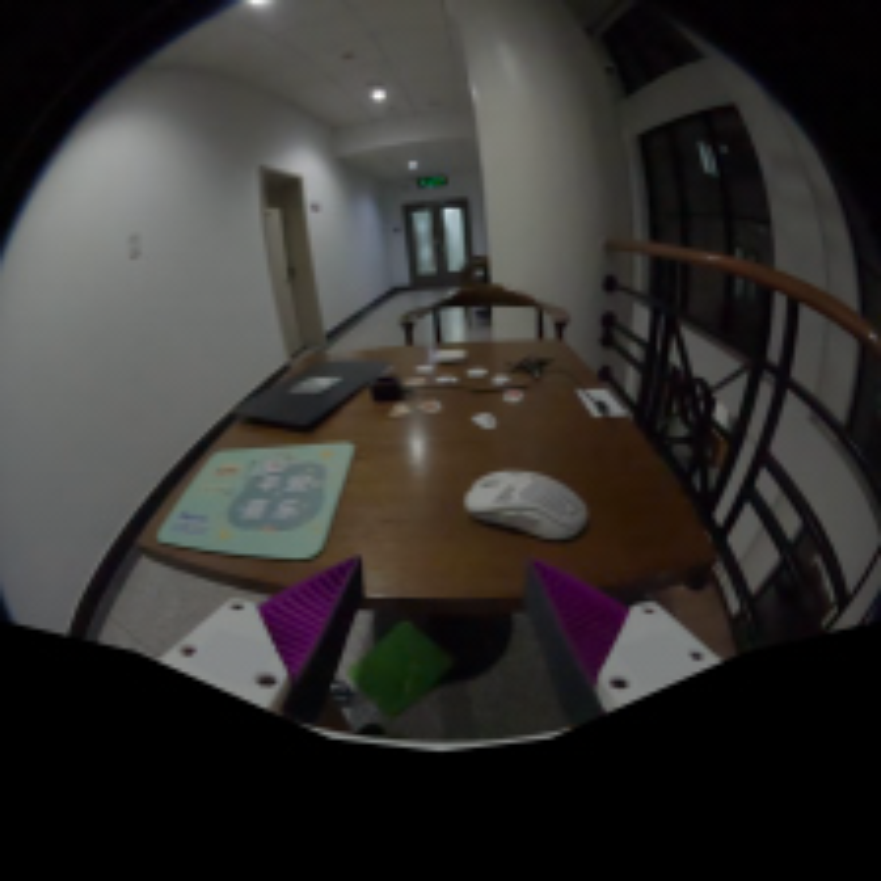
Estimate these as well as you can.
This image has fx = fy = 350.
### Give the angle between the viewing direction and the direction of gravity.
around 58°

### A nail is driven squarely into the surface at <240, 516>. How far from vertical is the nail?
around 0°

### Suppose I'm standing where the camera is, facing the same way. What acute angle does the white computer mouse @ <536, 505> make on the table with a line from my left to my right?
around 26°

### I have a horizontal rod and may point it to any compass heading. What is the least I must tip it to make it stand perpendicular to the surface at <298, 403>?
around 89°

